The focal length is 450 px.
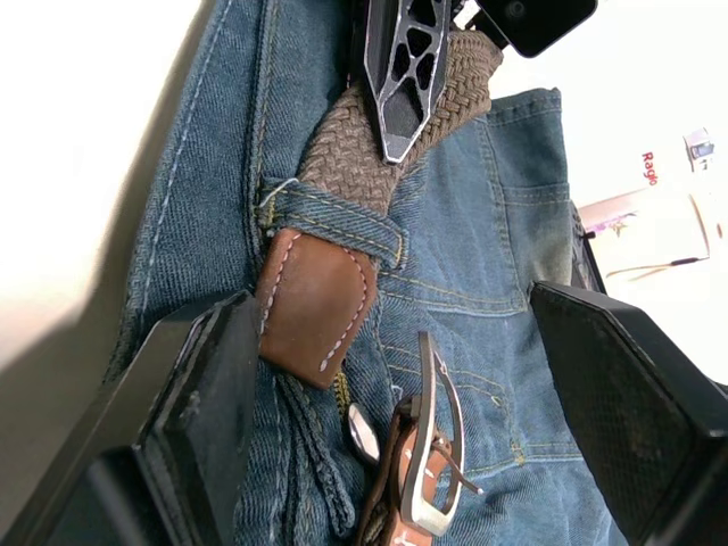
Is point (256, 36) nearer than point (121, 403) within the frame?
No

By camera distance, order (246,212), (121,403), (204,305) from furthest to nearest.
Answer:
(246,212) > (204,305) > (121,403)

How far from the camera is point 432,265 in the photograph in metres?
0.209

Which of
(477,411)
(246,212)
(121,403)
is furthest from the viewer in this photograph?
(477,411)

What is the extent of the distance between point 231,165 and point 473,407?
15.0cm

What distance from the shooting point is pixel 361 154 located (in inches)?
5.25

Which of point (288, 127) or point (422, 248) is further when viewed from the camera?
point (422, 248)

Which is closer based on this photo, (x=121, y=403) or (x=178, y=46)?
(x=121, y=403)

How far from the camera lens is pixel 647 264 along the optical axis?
0.616 meters

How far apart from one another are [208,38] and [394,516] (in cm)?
12.5

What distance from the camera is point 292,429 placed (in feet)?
0.332

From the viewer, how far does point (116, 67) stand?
0.334ft

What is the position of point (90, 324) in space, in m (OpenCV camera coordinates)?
(-0.051, 0.010, 0.085)

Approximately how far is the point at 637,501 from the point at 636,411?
0.046ft

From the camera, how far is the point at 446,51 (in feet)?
0.469

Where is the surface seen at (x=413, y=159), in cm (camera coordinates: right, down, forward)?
(1.7, -3.5, 14.5)

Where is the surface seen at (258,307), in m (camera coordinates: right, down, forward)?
(-0.023, 0.009, 0.103)

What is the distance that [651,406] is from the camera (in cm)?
6.3

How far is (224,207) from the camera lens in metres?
0.108

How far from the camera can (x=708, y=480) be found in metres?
0.057

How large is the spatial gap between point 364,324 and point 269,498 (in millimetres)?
53

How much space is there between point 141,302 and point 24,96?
0.045m
